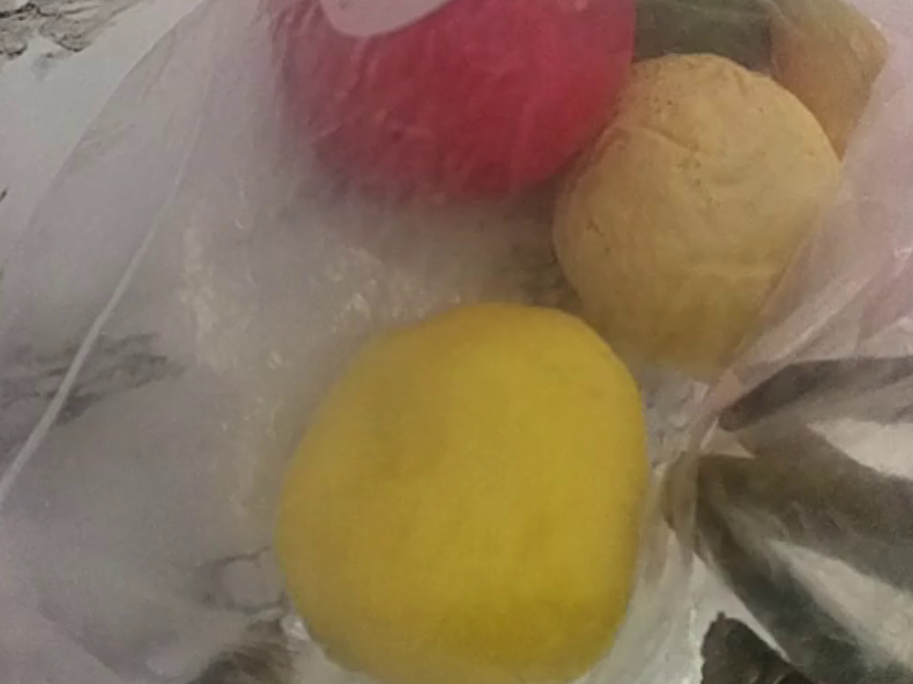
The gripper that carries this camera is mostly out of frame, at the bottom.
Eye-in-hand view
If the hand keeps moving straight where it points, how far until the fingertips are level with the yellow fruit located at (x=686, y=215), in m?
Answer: 0.060
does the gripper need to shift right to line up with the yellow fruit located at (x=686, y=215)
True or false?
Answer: true
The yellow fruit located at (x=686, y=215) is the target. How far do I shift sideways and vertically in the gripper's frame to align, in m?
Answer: 0.039 right / 0.059 up
